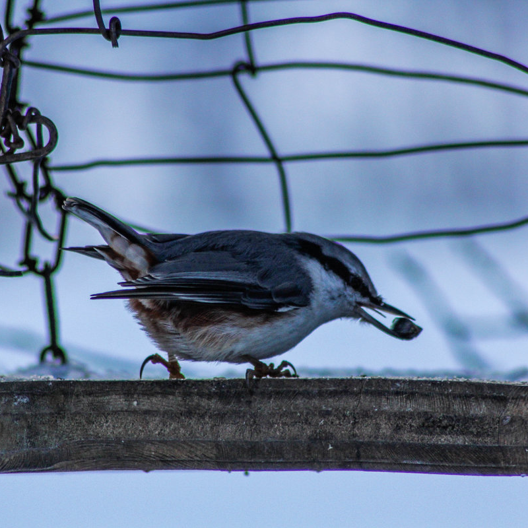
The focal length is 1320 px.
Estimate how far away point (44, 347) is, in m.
0.604
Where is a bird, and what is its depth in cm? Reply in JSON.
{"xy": [233, 292], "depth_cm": 48.8}
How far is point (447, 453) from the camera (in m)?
0.423
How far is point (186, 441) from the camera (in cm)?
42.9
